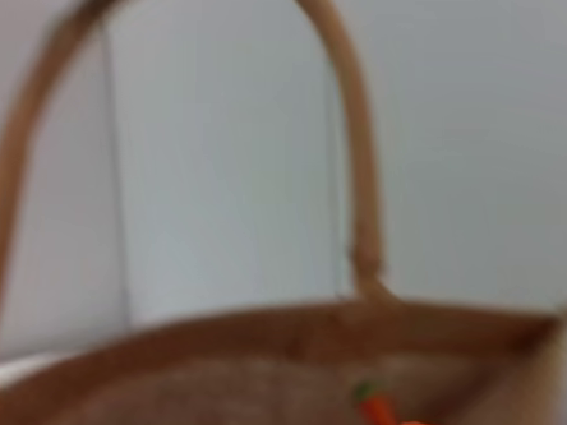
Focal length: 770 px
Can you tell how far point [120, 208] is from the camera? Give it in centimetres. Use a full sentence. Relative to the camera, point [120, 208] sits at a depth of 94.1 centimetres.
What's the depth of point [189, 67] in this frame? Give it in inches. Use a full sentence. The estimated depth of point [189, 67] from the camera is 30.2 inches.
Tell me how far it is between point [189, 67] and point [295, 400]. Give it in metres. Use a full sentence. From point [189, 67] to point [295, 400] it is 0.480 metres.
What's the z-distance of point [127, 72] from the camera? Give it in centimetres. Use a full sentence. Along the camera's viewing axis, point [127, 72] is 89.0 centimetres out.
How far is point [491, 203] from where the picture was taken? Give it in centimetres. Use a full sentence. Looking through the camera, point [491, 203] is about 45.5 centimetres away.
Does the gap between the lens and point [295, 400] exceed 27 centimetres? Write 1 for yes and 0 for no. 1
